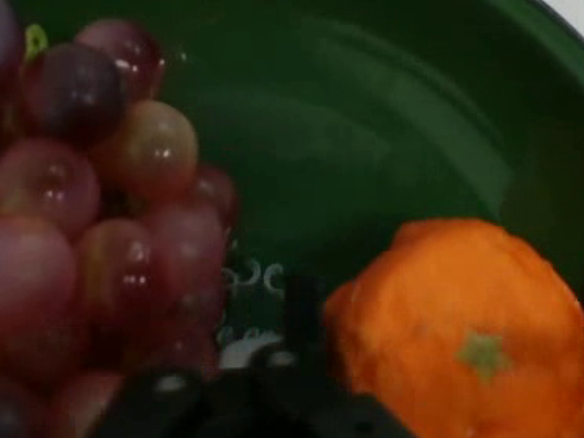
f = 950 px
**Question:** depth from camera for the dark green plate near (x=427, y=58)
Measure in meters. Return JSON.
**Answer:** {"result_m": 0.221}

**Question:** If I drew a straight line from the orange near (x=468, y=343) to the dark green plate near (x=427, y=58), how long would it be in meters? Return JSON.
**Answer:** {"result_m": 0.075}

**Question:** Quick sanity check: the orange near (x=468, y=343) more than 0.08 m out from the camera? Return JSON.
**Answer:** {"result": true}

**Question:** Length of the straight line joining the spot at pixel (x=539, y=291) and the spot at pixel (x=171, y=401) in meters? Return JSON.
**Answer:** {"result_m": 0.080}

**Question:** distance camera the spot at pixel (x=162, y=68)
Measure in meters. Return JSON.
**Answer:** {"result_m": 0.208}

